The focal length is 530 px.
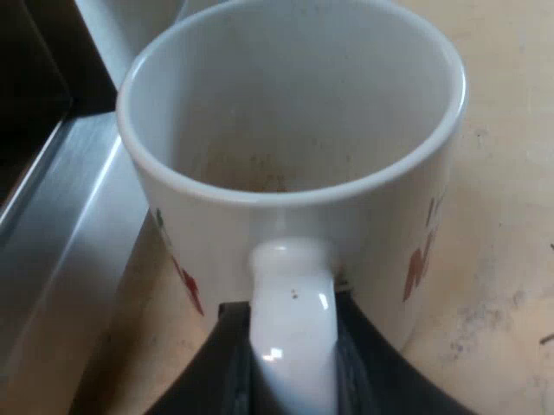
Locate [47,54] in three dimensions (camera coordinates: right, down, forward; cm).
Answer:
(-8.7, -6.0, 19.6)

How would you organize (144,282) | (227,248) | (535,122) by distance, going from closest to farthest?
(227,248) → (144,282) → (535,122)

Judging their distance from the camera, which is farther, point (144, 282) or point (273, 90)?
point (144, 282)

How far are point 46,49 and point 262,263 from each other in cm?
13.8

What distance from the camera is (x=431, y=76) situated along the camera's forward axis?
14.4 centimetres

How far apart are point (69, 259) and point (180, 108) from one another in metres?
0.061

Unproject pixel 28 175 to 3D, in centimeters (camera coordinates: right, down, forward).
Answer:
(-9.0, -1.5, 18.8)

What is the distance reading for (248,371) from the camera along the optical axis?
3.52 inches

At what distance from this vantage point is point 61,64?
0.651 ft

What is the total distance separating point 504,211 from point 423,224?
9.1cm

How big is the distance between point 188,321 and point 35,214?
2.64 inches

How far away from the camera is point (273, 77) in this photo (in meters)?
0.176

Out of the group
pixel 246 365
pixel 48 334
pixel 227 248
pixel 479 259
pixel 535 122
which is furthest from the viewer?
pixel 535 122

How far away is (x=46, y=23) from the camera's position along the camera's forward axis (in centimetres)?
18.7

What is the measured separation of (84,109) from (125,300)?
0.078 meters

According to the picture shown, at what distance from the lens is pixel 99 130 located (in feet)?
0.673

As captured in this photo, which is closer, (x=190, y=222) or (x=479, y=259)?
(x=190, y=222)

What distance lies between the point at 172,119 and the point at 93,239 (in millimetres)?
54

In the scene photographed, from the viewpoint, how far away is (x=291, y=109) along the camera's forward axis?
0.601 ft

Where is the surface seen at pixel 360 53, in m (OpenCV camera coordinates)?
(0.023, -0.050, 0.162)

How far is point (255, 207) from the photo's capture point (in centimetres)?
10.7

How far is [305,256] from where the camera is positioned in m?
0.110
